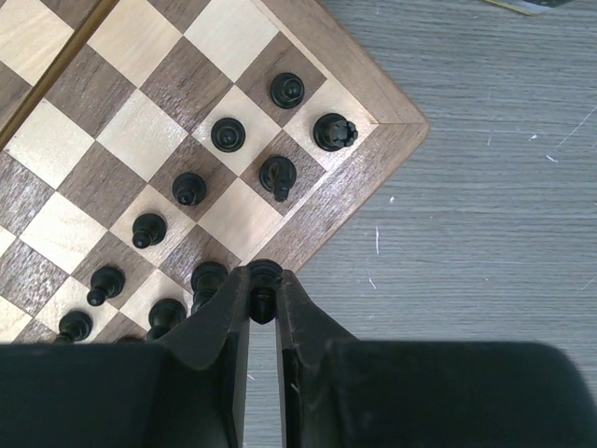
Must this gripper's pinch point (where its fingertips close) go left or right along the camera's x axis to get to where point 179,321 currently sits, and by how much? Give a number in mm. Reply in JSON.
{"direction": "left", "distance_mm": 47}

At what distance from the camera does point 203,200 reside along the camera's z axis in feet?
0.629

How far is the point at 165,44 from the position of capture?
17.3cm

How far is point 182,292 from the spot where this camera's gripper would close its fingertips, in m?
0.072

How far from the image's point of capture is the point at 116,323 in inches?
7.88

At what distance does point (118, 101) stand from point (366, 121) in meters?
0.114

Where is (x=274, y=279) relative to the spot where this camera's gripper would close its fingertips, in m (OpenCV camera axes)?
(0.004, 0.002, 0.009)

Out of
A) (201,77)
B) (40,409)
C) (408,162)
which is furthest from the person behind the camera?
(408,162)

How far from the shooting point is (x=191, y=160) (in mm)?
187

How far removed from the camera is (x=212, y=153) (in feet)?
0.615

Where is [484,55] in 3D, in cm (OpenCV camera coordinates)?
(9.9, -9.0, 22.2)

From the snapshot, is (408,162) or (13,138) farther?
(408,162)

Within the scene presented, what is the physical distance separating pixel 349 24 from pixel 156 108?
0.106 meters

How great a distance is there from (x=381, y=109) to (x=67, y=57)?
0.143 meters

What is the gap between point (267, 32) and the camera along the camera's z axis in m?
0.179

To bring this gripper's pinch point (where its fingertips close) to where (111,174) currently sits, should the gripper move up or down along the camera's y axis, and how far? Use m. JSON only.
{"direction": "up", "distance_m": 0.043}

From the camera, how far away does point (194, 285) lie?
197 millimetres

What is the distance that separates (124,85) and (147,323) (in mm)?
117

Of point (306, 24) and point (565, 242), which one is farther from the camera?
point (565, 242)

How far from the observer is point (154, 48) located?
172 millimetres

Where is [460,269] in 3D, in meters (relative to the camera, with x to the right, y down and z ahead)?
(0.097, 0.027, 0.251)

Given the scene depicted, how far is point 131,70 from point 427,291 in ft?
0.666

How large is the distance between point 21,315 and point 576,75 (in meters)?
0.320

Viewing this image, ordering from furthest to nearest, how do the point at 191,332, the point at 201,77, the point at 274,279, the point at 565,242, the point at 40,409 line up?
the point at 565,242 → the point at 201,77 → the point at 274,279 → the point at 191,332 → the point at 40,409

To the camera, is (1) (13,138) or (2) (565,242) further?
(2) (565,242)

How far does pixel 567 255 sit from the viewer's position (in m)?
0.259

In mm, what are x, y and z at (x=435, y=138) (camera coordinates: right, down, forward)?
(75, -47, 229)
